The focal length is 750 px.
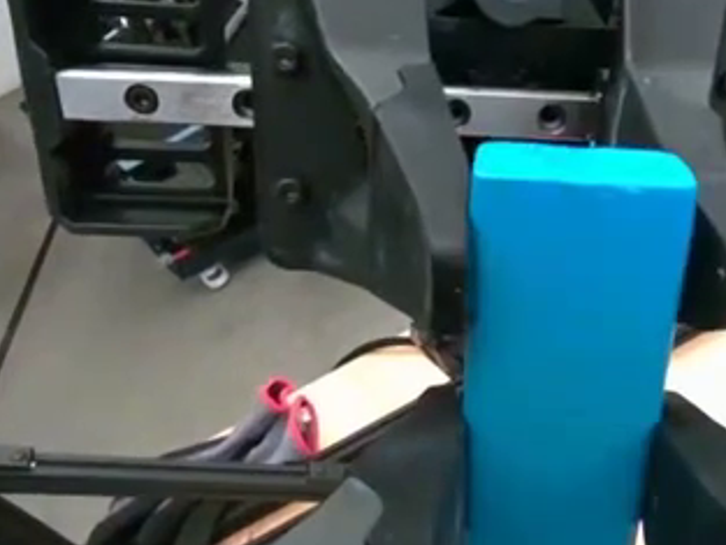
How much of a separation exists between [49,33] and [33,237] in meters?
4.391

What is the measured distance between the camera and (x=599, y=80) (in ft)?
0.494

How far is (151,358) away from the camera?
2.717m

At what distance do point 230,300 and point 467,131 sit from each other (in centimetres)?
263.5

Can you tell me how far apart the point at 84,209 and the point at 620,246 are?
0.408 feet

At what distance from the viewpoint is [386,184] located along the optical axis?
0.099 metres

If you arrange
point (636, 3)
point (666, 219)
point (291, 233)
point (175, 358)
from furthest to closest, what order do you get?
1. point (175, 358)
2. point (291, 233)
3. point (636, 3)
4. point (666, 219)

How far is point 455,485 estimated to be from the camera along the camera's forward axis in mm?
75

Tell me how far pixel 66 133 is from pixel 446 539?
12.6 cm

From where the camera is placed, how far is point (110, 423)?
255.5 centimetres

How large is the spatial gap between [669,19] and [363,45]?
0.053 meters

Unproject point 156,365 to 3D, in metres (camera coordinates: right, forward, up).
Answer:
(-0.676, 2.673, -0.314)

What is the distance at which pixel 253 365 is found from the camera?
2372mm

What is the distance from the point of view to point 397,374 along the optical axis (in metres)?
0.711

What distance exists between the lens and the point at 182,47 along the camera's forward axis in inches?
6.27

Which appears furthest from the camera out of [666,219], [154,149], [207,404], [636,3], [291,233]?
[207,404]

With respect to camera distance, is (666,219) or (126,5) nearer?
(666,219)

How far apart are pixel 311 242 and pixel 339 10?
43 mm

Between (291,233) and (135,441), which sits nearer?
(291,233)

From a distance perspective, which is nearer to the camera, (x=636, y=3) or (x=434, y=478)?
(x=434, y=478)

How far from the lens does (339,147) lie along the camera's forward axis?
0.137m

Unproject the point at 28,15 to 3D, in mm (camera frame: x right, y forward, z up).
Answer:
(-60, 150, 47)

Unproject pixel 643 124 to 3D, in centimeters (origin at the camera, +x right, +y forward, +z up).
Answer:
(4.1, 10.4, 2.2)
